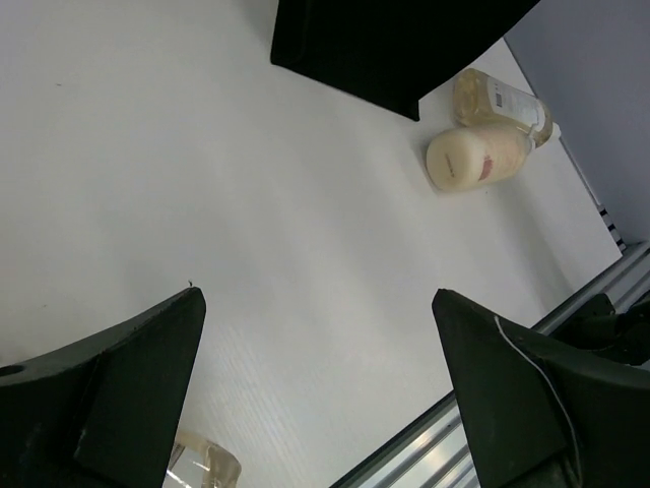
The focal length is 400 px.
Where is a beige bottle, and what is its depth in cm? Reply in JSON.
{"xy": [483, 101], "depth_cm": 55.0}
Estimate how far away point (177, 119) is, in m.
0.391
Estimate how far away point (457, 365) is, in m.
0.125
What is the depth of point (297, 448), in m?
0.348
